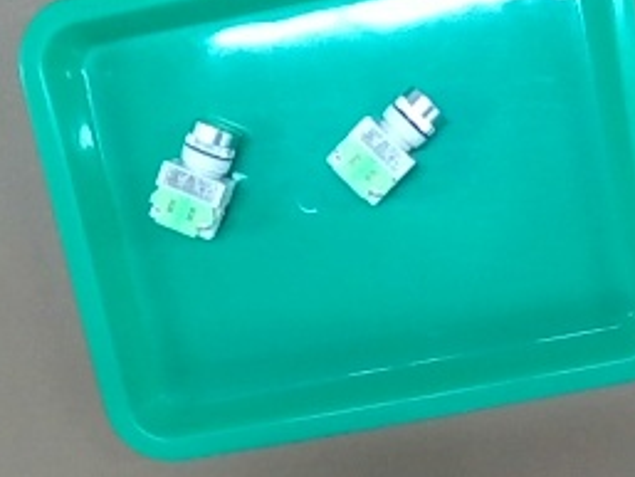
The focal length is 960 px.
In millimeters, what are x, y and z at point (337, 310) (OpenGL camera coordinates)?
(13, -42, -565)

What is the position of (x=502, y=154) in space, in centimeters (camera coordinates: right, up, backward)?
(10.5, 4.7, -53.7)

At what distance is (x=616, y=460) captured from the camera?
1.832 ft

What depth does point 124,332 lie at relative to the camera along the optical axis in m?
0.56

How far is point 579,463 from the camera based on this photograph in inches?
22.13

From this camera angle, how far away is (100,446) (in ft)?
1.98

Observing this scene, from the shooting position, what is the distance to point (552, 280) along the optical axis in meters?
0.55

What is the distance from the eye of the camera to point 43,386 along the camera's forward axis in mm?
600

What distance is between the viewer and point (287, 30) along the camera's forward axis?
0.54 meters

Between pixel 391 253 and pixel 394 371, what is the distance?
71 mm

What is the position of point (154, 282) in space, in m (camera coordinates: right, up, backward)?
(-0.094, -0.027, -0.576)

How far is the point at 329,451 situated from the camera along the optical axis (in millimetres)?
582

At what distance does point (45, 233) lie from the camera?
58.4 cm

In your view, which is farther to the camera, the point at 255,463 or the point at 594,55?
the point at 255,463

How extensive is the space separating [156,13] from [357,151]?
0.430 ft

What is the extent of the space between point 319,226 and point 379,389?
3.95 inches

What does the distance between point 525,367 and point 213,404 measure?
0.611 ft

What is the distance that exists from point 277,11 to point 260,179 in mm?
94

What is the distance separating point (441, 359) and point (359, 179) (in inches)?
4.71
